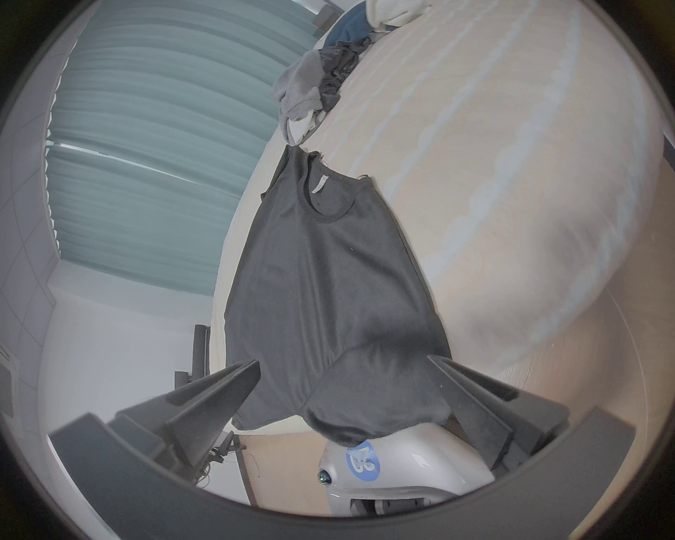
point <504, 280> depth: 7.5 cm
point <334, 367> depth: 14.6 cm
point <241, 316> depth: 41.1 cm
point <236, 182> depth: 144.3 cm
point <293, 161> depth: 32.1 cm
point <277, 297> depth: 26.2 cm
